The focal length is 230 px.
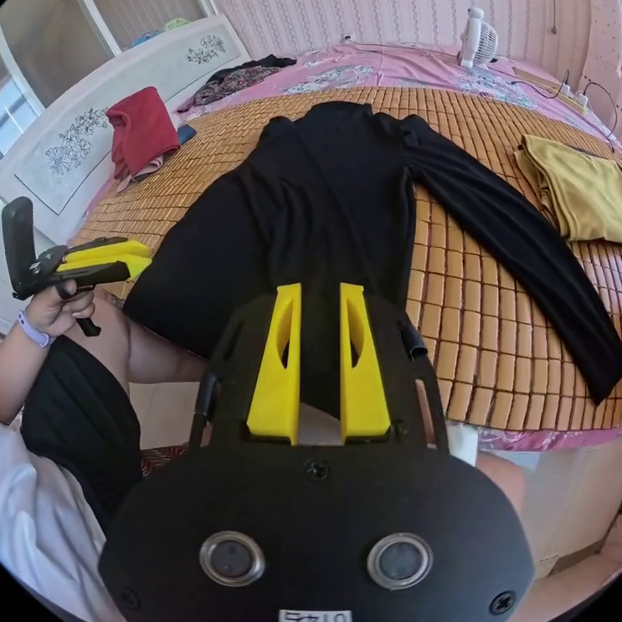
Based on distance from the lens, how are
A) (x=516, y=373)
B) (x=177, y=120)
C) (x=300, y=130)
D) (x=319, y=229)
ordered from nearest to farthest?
1. (x=516, y=373)
2. (x=319, y=229)
3. (x=300, y=130)
4. (x=177, y=120)

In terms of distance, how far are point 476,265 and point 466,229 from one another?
0.058m

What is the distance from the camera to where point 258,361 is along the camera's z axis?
0.079 meters

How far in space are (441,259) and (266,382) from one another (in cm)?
26.7

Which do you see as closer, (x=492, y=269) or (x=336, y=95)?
(x=492, y=269)

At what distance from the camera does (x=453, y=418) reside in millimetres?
200

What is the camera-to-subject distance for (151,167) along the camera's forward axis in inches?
22.31

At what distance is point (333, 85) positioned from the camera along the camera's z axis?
0.558 meters

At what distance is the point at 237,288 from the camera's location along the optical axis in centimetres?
31.1

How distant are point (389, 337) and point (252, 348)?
0.051m

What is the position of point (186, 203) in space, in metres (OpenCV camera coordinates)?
(-0.279, -0.231, 0.439)

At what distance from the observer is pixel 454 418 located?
0.199 m

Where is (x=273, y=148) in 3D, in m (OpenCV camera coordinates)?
(-0.084, -0.342, 0.419)

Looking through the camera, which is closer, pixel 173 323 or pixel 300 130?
pixel 173 323

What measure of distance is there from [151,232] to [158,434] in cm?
91.3

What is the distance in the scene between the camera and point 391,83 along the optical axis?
49.0cm

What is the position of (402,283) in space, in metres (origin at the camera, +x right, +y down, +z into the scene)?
(0.104, -0.030, 0.253)

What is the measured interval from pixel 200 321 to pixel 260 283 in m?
0.103

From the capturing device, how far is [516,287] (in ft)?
0.718

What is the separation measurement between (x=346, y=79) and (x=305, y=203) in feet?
2.288

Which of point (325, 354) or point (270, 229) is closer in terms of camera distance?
point (325, 354)

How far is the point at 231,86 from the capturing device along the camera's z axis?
30.69 inches

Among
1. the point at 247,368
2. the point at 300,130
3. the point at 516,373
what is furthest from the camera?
the point at 300,130
